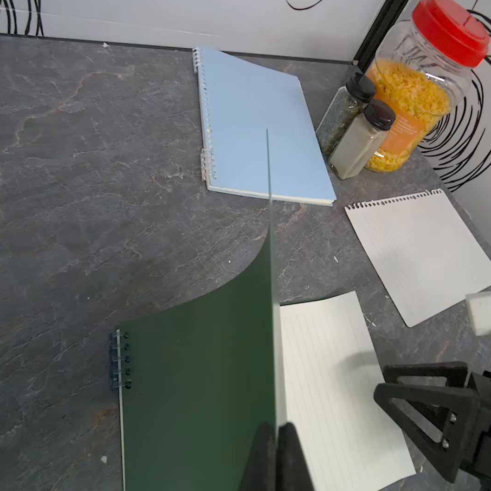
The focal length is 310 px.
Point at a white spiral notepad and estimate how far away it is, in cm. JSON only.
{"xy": [433, 266], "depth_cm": 47.8}
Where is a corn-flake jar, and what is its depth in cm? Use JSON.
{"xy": [433, 48], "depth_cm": 39.2}
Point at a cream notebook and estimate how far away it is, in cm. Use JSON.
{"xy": [356, 452], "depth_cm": 30.4}
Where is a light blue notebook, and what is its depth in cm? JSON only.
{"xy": [250, 98], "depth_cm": 48.9}
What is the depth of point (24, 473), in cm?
21.3
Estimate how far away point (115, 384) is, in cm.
25.4
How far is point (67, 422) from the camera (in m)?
0.234
